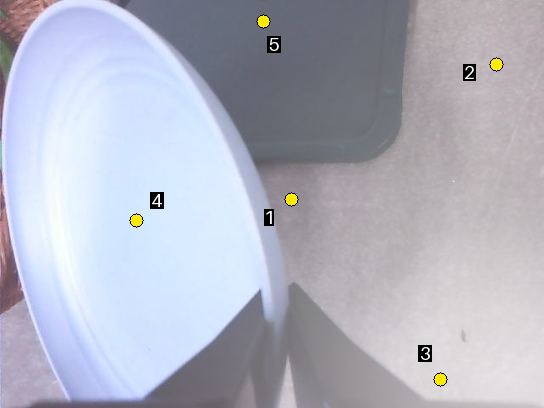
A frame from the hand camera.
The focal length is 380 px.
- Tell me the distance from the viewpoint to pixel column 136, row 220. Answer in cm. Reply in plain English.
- The distance from the camera to pixel column 136, row 220 is 17.8 centimeters.
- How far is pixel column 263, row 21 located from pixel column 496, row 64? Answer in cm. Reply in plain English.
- The Euclidean distance from pixel column 263, row 21 to pixel column 496, row 64 measures 15.0 centimeters.
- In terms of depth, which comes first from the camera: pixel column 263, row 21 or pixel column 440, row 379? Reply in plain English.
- Of pixel column 263, row 21 and pixel column 440, row 379, the lower depth value goes to pixel column 440, row 379.
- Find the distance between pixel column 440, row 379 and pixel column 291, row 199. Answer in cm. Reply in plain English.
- distance from pixel column 440, row 379 to pixel column 291, row 199 is roughly 12.5 centimeters
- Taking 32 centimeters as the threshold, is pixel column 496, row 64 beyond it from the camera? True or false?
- false
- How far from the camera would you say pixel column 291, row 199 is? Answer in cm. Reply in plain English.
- Measured from the camera, pixel column 291, row 199 is 24.1 centimeters away.
